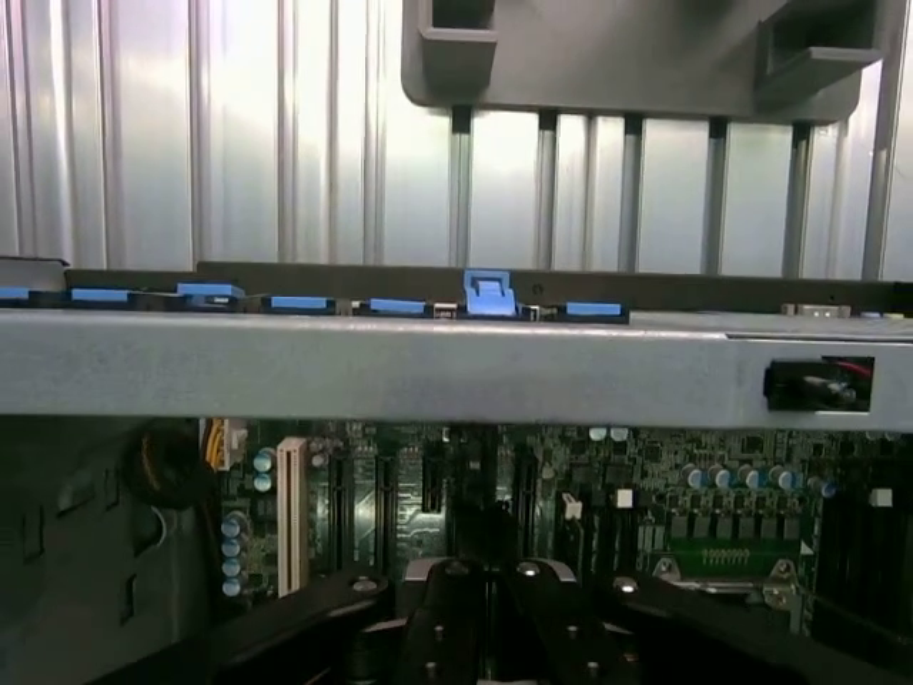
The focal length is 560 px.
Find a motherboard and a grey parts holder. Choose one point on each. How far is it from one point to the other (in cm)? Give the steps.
Motherboard: pixel (711, 510), depth ≈ 25.5 cm
Grey parts holder: pixel (743, 60), depth ≈ 25.0 cm
Difference across the image ≈ 20.4 cm
Depth difference = 25.5 − 25.0 = 0.5 cm
Distance = √(difference across the image² + depth difference²) = √(20.4² + 0.5²) = 20.4 cm
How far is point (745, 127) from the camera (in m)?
0.259
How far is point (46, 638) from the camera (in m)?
0.153
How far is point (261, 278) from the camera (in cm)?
24.7
